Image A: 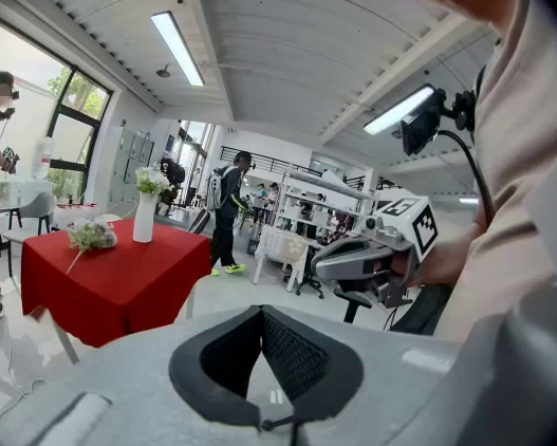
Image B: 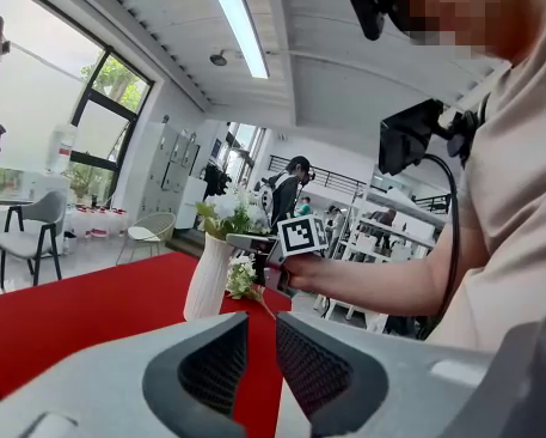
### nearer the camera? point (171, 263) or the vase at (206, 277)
the vase at (206, 277)

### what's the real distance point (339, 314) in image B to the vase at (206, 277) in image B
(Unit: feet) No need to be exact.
9 feet

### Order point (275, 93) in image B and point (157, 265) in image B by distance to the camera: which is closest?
point (157, 265) in image B

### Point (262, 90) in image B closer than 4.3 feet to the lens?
no

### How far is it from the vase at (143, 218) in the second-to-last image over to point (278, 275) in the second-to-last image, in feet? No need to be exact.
8 feet

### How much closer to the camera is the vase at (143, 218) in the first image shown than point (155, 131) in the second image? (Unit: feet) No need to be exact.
5 feet

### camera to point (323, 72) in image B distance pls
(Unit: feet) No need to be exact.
6 feet

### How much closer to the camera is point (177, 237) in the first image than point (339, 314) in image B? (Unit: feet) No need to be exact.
5 feet

